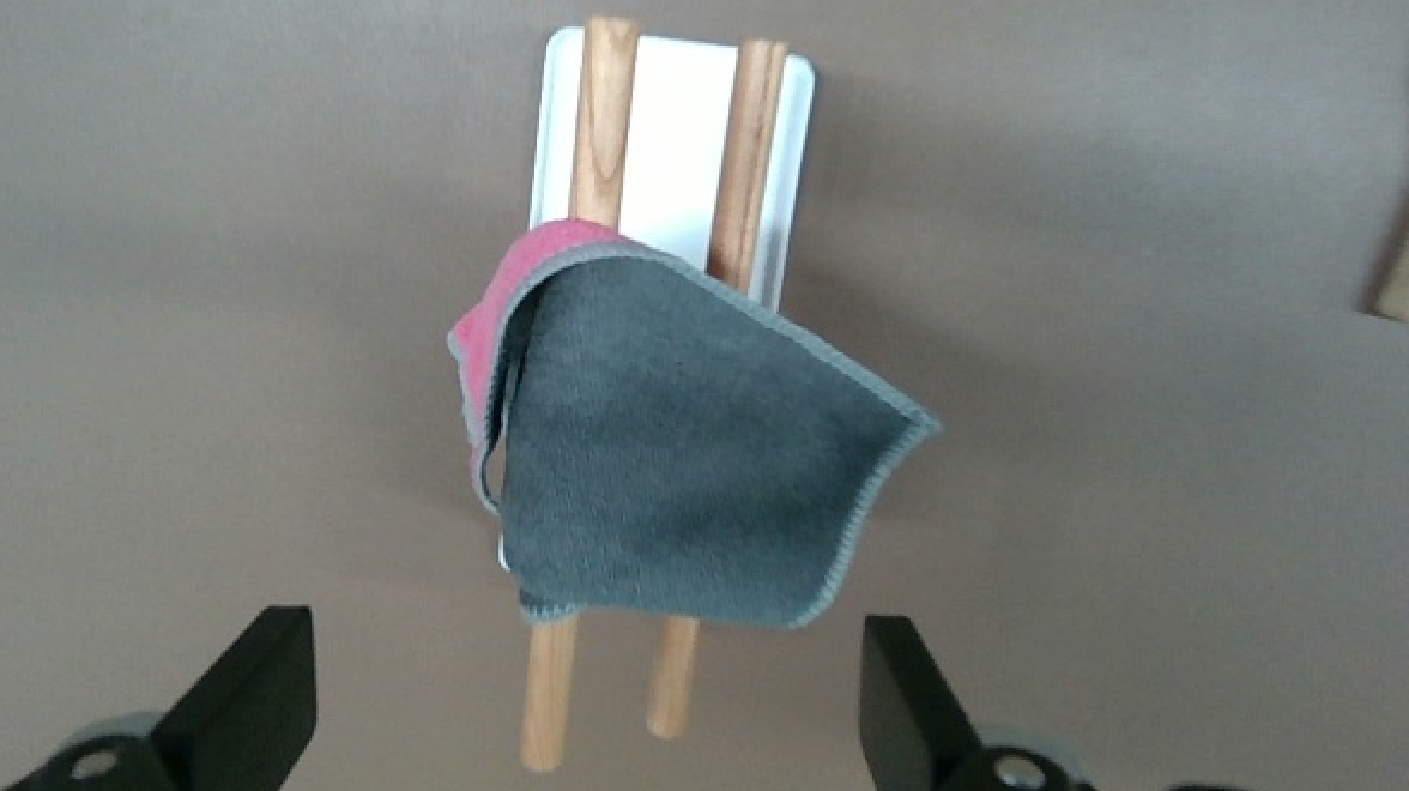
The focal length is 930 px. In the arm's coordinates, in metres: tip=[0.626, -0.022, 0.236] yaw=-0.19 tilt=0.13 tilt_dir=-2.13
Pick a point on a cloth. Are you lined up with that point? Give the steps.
Cloth: pixel (703, 454)
Where the gripper would land: (632, 449)
Gap right in the picture: about 0.020 m
Gap up in the picture: about -0.003 m
Picture right, in the arm's axes = (cos(yaw), sin(yaw)) = (cos(-0.19), sin(-0.19)) = (0.982, -0.189)
Picture up, in the arm's axes = (-sin(yaw), cos(yaw)) = (0.189, 0.982)
Move = gap right * picture right + gap up * picture up = 0.020 * (0.982, -0.189) + (-0.003) * (0.189, 0.982) = (0.019, -0.007) m
New position = tip + move = (0.626, -0.022) + (0.019, -0.007) = (0.645, -0.029) m
Distance to move = sqrt(0.019^2 + (-0.007)^2) = 0.02025 m
Lined up (within 0.02 m)? 0.02025 >= 0.02, so no
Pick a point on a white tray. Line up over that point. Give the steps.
White tray: pixel (681, 89)
Where the gripper would land: (632, 449)
Gap right in the picture: about 0.014 m
Gap up in the picture: about 0.104 m
Picture right, in the arm's axes = (cos(yaw), sin(yaw)) = (cos(-0.19), sin(-0.19)) = (0.982, -0.189)
Picture up, in the arm's axes = (-sin(yaw), cos(yaw)) = (0.189, 0.982)
Move = gap right * picture right + gap up * picture up = 0.014 * (0.982, -0.189) + 0.104 * (0.189, 0.982) = (0.033, 0.099) m
New position = tip + move = (0.626, -0.022) + (0.033, 0.099) = (0.659, 0.077) m
Distance to move = sqrt(0.033^2 + 0.099^2) = 0.104 m
Already lined up (within 0.02 m)? 0.104 >= 0.02, so no
